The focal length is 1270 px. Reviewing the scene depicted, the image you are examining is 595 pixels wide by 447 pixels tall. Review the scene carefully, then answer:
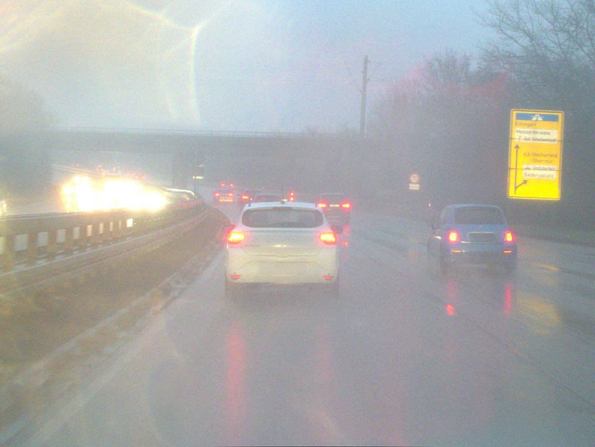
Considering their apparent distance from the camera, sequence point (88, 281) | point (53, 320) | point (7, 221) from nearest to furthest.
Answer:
1. point (53, 320)
2. point (88, 281)
3. point (7, 221)

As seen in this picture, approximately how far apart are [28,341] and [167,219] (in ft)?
67.1

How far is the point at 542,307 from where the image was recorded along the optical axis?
197ft

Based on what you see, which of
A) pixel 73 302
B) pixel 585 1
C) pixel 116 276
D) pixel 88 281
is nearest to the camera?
pixel 73 302

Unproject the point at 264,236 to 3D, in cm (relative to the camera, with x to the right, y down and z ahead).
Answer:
(-46, 18, 1793)

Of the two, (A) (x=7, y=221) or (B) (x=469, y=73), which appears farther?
(B) (x=469, y=73)

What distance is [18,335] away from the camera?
13172 mm

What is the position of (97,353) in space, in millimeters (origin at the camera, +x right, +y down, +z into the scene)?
(-1957, 1259, 12507)

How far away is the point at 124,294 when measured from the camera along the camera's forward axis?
18.5 meters

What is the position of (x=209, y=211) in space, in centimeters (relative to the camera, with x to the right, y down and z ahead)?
(-123, -17, 1786)

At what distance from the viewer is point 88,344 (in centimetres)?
1275

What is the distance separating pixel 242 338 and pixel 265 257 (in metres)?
1.17

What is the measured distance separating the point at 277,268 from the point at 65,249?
9.63ft

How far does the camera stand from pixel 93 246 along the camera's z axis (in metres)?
20.2

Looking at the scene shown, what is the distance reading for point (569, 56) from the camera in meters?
59.7

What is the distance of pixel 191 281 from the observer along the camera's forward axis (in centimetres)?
1784

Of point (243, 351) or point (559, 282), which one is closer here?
point (243, 351)

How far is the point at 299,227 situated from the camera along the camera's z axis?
58.6ft

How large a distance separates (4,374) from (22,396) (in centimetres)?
74

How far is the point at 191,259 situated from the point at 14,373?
7749mm

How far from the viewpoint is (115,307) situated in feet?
54.9

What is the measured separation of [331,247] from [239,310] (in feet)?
5.14

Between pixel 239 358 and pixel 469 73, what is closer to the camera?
pixel 239 358
